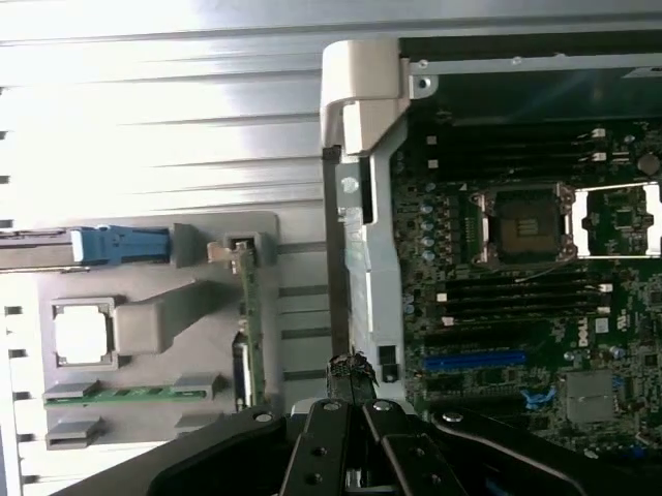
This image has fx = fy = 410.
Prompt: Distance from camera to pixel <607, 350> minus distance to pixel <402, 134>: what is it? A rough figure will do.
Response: The gap is 15 cm.

